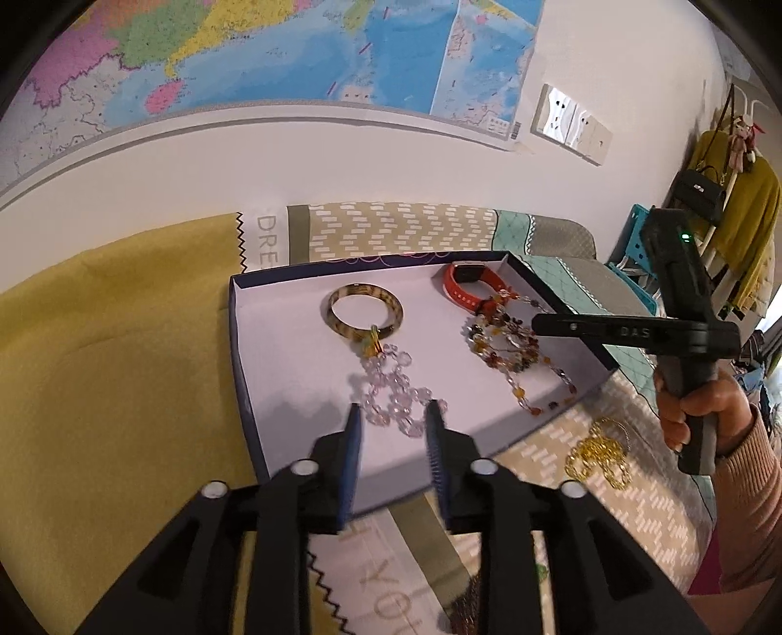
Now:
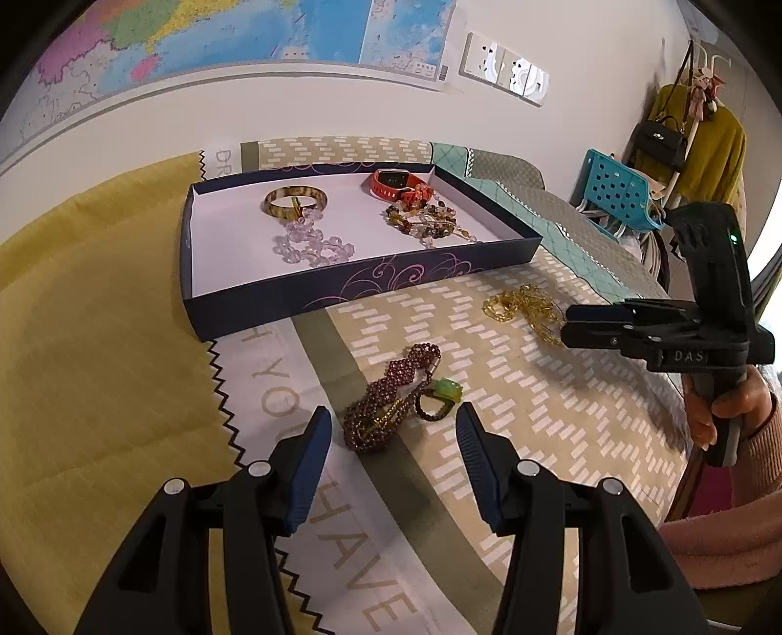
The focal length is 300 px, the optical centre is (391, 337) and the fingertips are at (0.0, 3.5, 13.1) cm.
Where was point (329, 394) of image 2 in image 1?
[436, 592]
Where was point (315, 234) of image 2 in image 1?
[401, 380]
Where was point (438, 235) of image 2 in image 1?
[523, 366]
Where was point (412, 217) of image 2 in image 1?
[496, 339]
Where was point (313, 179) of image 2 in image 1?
[381, 273]
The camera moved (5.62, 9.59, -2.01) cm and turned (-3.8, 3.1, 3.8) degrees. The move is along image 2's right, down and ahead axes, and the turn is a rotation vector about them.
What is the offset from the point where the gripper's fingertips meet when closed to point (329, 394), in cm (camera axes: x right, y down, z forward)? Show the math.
In image 1: (436, 592)
Lens distortion: too large to triangulate
Depth by eye ≈ 14.3 cm
Right of the camera ≈ -3.1 cm
Down from the camera ≈ 2.8 cm
Offset = (right, down, depth) − fingertips = (-3.1, 2.8, 14.3) − (0.0, 3.5, 13.1) = (-3.1, -0.7, 1.2) cm
Between the fingers? maybe
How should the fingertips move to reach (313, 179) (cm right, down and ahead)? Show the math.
In image 1: (381, 273)
Lens distortion: too large to triangulate
Depth by eye ≈ 28.3 cm
Right of the camera ≈ -8.4 cm
Down from the camera ≈ -17.1 cm
Offset = (right, down, depth) − fingertips = (-8.4, -17.1, 28.3) − (0.0, 3.5, 13.1) = (-8.4, -20.6, 15.2) cm
Between the fingers? no
